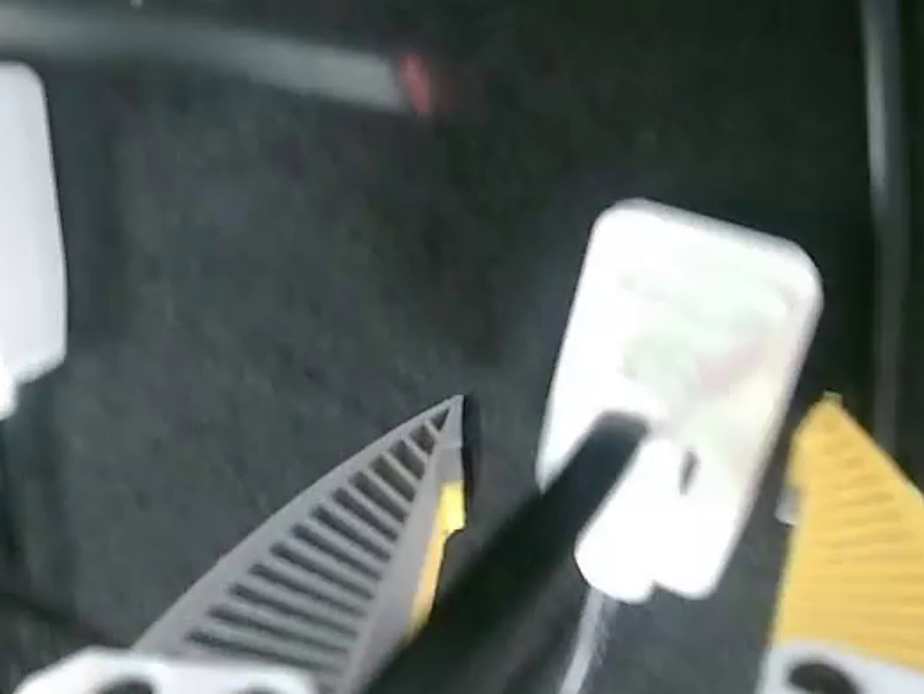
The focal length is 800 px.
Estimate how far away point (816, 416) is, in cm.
12.0
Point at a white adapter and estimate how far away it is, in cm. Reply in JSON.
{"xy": [13, 239], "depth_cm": 13.0}
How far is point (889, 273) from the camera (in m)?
0.12
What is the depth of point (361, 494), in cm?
10.3
